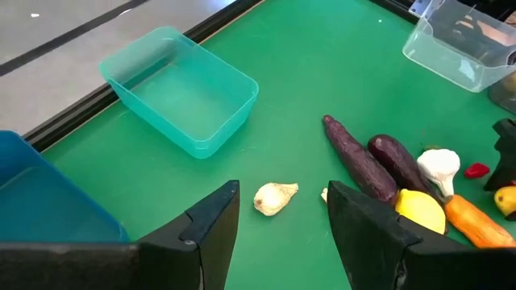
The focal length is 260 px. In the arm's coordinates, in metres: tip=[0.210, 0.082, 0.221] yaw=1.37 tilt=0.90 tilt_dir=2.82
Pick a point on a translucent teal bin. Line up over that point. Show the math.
Translucent teal bin: pixel (183, 89)
Going straight down, the gripper lands at: (240, 263)
Gap right in the picture ≈ -0.100 m
Gap up in the picture ≈ 0.246 m
Picture right, in the arm's axes = (cos(yaw), sin(yaw)) = (cos(1.37), sin(1.37)) = (0.199, 0.980)
Picture up, in the arm's axes = (-sin(yaw), cos(yaw)) = (-0.980, 0.199)
Move = gap right × picture right + gap up × picture up = -0.100 × (0.199, 0.980) + 0.246 × (-0.980, 0.199) = (-0.261, -0.049) m
Goal = tip + move = (0.210, 0.082) + (-0.261, -0.049) = (-0.051, 0.033) m
Length of the move = √((-0.261)² + (-0.049)²) = 0.266 m
Lined up before the move (within 0.02 m)? 0.266 ≥ 0.02, so no
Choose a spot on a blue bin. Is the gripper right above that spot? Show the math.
Blue bin: pixel (51, 213)
Going straight down, the gripper lands at: (240, 263)
Gap right in the picture ≈ -0.215 m
Gap up in the picture ≈ 0.045 m
Picture right, in the arm's axes = (cos(yaw), sin(yaw)) = (cos(1.37), sin(1.37)) = (0.199, 0.980)
Picture up, in the arm's axes = (-sin(yaw), cos(yaw)) = (-0.980, 0.199)
Move = gap right × picture right + gap up × picture up = -0.215 × (0.199, 0.980) + 0.045 × (-0.980, 0.199) = (-0.087, -0.202) m
Goal = tip + move = (0.210, 0.082) + (-0.087, -0.202) = (0.123, -0.120) m
Length of the move = √((-0.087)² + (-0.202)²) = 0.220 m
Lined up (within 0.02 m)? 0.220 ≥ 0.02, so no
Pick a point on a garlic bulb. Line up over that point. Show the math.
Garlic bulb: pixel (275, 193)
Going straight down, the gripper lands at: (240, 263)
Gap right in the picture ≈ 0.037 m
Gap up in the picture ≈ 0.076 m
Picture right, in the arm's axes = (cos(yaw), sin(yaw)) = (cos(1.37), sin(1.37)) = (0.199, 0.980)
Picture up, in the arm's axes = (-sin(yaw), cos(yaw)) = (-0.980, 0.199)
Move = gap right × picture right + gap up × picture up = 0.037 × (0.199, 0.980) + 0.076 × (-0.980, 0.199) = (-0.067, 0.051) m
Goal = tip + move = (0.210, 0.082) + (-0.067, 0.051) = (0.143, 0.133) m
Length of the move = √((-0.067)² + 0.051²) = 0.084 m
Lined up before the move (within 0.02 m)? 0.084 ≥ 0.02, so no
